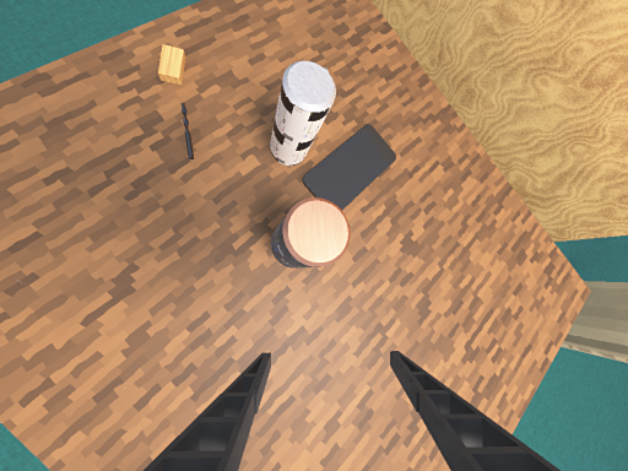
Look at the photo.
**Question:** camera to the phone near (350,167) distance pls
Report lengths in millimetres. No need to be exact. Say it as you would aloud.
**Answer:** three hundred seventy-two millimetres

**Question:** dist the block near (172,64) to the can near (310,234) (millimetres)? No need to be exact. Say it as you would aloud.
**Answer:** three hundred four millimetres

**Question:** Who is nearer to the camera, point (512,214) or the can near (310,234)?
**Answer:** the can near (310,234)

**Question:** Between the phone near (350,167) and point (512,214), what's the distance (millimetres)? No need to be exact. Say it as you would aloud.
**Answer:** three hundred thirty-nine millimetres

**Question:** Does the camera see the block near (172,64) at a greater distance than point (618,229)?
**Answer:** no

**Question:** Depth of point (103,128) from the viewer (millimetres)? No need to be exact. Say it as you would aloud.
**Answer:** two hundred ninety-seven millimetres

